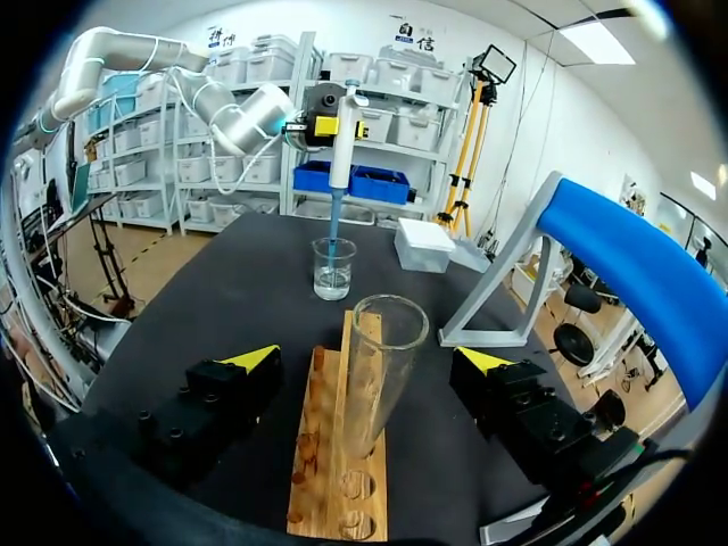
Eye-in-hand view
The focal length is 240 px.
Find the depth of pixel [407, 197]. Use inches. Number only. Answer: 71.5
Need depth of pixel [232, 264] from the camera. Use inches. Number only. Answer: 16.2
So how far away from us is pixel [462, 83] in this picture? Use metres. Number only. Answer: 1.273
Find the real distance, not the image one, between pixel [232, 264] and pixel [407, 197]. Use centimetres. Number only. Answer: 160.7
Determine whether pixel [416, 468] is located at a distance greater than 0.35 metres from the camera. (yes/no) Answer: no
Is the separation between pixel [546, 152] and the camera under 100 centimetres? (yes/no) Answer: no
